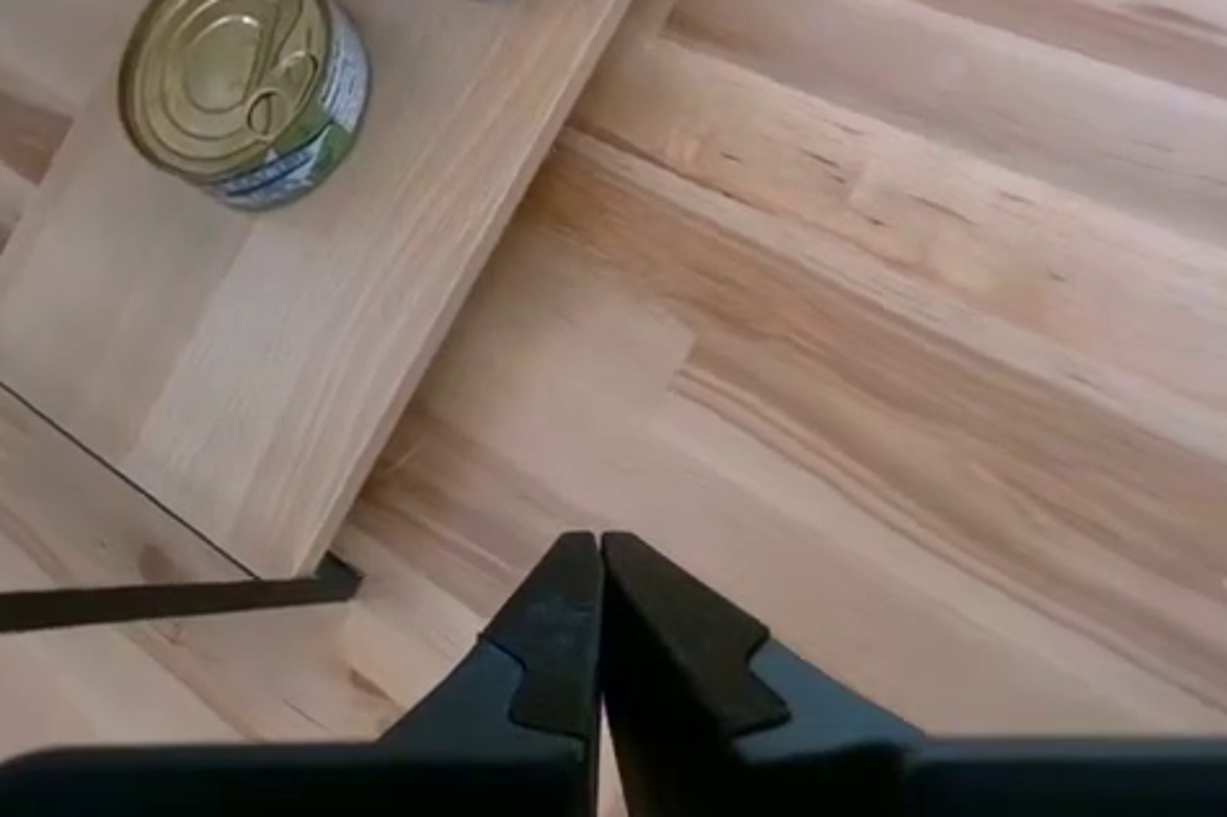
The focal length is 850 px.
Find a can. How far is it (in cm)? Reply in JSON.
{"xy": [244, 63], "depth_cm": 28.4}
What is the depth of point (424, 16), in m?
0.303
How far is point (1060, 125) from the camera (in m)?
0.273
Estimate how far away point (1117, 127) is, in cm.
26.8
